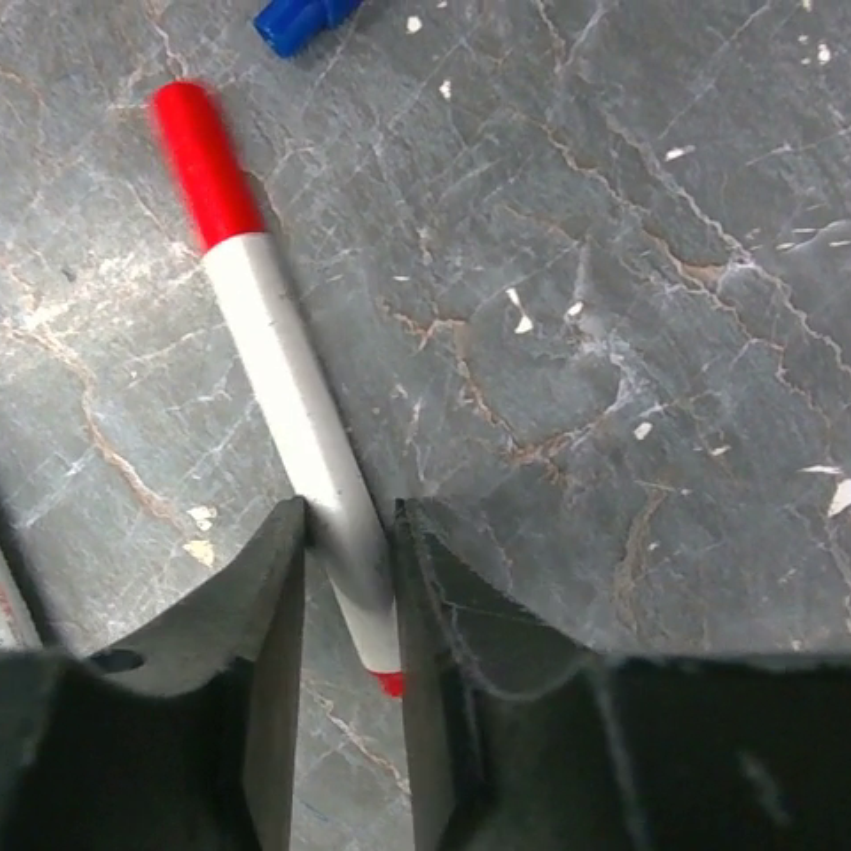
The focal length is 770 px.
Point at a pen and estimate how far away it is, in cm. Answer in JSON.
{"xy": [240, 257], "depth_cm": 14.5}
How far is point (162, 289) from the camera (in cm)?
15.1
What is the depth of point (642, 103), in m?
0.14
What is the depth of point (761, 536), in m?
0.15
